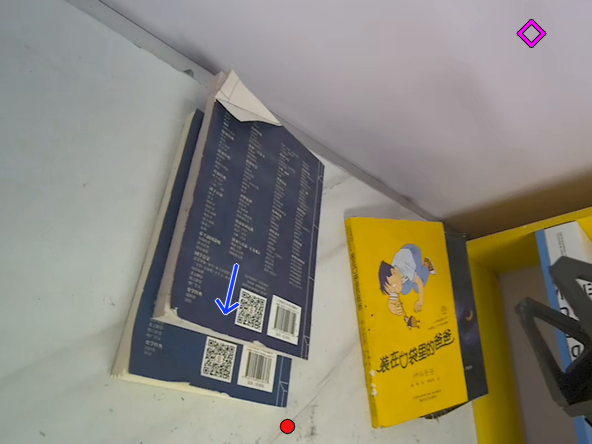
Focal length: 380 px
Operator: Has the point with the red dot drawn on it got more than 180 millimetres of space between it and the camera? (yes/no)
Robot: Yes
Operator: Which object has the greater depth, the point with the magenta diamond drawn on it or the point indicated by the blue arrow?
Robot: The point with the magenta diamond drawn on it
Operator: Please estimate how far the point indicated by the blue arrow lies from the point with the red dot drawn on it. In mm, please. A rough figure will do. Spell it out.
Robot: One hundred ten millimetres
